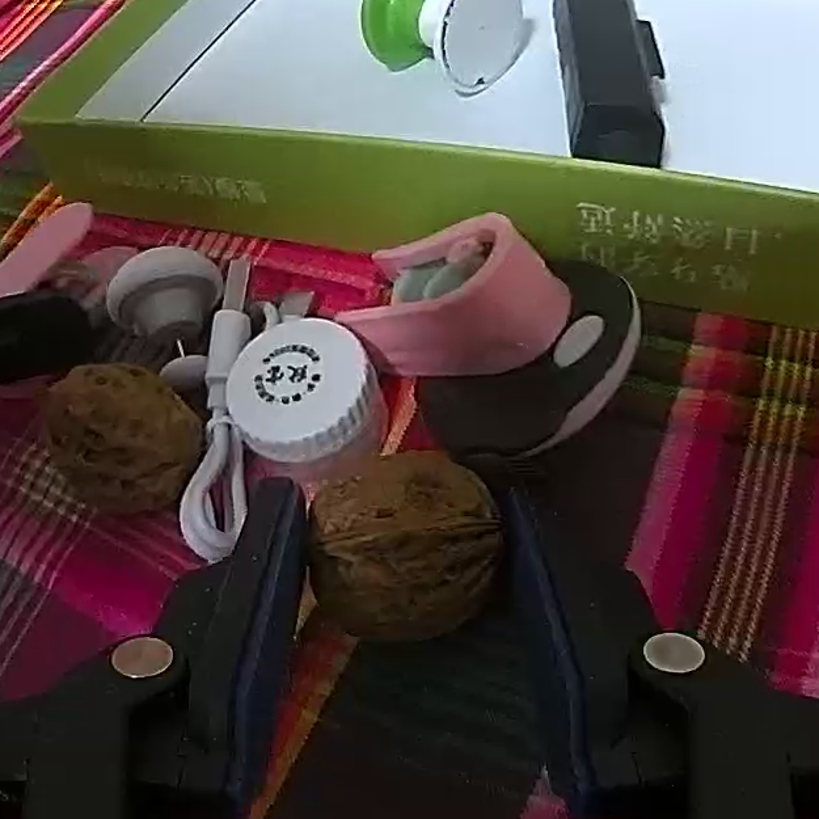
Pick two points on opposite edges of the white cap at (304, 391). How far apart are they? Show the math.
Physical size ≈ 2.7 cm
Edge pixels: (233, 425), (370, 361)
Size in pixels = √((370 − 233)² + (425 − 361)²) = 151 px
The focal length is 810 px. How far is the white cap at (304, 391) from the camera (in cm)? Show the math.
Depth = focal length × physical size ÷ size in pixels = 810 × 2.7 ÷ 151 = 14.5 cm
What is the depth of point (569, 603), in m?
0.087
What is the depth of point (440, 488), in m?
0.116
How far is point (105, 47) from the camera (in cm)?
22.7
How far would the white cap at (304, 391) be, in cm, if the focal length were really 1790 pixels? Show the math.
Depth = focal length × physical size ÷ size in pixels = 1790 × 2.7 ÷ 151 = 32.0 cm
